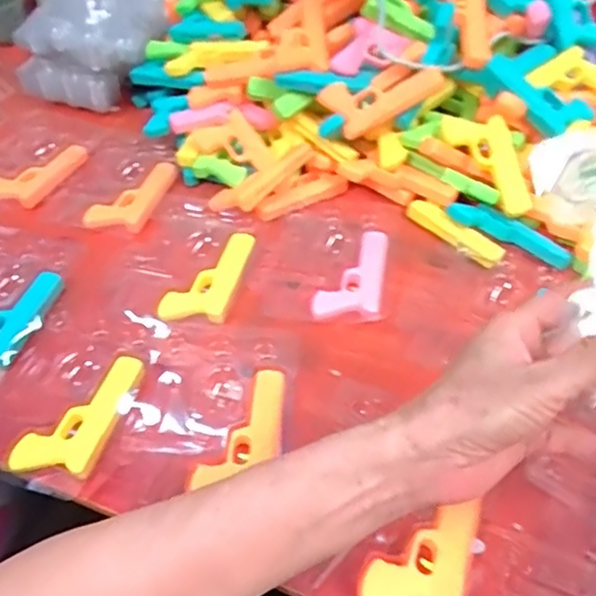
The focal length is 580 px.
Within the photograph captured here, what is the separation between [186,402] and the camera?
1.543ft

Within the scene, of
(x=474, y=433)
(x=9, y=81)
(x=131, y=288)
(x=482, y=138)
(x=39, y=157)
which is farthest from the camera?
(x=9, y=81)

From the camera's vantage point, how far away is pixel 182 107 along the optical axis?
698 millimetres

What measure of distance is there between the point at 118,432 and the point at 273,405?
125mm

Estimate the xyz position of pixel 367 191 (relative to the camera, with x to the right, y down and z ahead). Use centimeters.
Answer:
(7.8, -12.1, 66.5)

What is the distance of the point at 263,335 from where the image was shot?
1.691ft

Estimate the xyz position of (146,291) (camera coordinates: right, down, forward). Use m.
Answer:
(-0.148, -0.006, 0.554)

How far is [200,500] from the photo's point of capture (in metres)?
0.28

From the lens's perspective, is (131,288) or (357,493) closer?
(357,493)

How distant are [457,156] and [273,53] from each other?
0.789 feet

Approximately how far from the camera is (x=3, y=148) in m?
0.72

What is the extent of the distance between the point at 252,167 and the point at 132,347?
0.855ft

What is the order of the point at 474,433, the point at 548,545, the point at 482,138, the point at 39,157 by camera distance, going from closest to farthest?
the point at 474,433, the point at 548,545, the point at 482,138, the point at 39,157

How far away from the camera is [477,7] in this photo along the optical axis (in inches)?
25.26

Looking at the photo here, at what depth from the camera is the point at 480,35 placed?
2.080ft

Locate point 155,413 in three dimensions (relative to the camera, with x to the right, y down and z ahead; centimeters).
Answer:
(-11.6, 9.4, 45.9)

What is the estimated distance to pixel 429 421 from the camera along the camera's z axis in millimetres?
275

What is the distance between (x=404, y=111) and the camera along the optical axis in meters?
0.62

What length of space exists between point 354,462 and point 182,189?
46.9cm

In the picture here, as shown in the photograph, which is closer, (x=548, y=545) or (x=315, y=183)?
(x=548, y=545)

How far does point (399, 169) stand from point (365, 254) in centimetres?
11.9

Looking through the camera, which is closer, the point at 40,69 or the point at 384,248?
the point at 384,248

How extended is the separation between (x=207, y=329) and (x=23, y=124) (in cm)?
44.0
